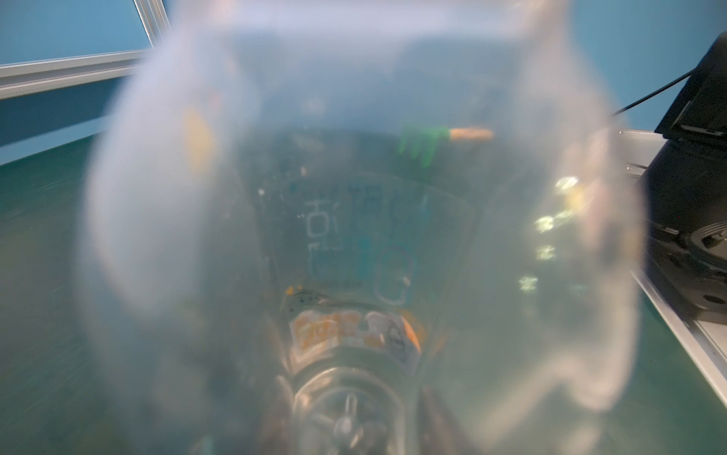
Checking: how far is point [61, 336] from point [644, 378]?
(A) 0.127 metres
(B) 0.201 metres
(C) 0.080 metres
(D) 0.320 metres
(D) 0.320 metres
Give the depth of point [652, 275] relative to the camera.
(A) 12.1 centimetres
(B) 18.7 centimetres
(B) 18.7 centimetres
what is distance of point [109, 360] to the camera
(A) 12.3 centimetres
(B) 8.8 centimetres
(A) 12.3 centimetres
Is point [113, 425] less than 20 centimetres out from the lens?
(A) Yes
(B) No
(A) Yes
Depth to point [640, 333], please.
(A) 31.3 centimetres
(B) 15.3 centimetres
(B) 15.3 centimetres
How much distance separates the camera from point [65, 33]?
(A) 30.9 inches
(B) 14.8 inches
(B) 14.8 inches
